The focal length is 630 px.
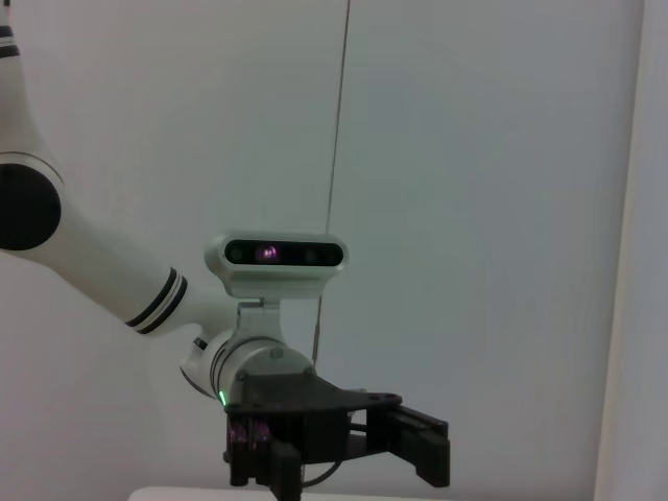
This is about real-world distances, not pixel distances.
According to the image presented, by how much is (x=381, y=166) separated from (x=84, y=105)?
1.092 ft

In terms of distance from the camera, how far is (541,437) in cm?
77.1

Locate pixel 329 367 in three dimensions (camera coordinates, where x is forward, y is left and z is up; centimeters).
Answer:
(74.0, 1.4, -13.6)

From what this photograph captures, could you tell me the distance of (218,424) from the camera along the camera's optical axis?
2.371ft

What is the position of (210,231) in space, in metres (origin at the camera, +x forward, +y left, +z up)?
(0.713, 0.148, 0.024)

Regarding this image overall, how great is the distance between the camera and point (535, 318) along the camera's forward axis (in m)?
0.755

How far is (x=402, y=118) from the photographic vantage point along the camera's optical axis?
2.369 feet

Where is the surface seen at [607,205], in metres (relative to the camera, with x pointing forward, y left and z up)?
(0.747, -0.313, 0.055)

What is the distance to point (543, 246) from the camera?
74.6 cm

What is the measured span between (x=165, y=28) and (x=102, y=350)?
359mm

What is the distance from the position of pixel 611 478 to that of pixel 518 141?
0.414 metres

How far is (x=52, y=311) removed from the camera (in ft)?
2.281

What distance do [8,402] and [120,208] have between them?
243mm

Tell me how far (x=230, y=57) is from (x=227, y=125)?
73 mm

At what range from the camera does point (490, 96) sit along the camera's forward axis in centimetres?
72.4

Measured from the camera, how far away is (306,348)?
0.735 meters

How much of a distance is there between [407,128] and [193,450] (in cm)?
44.0

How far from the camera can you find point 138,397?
712 mm
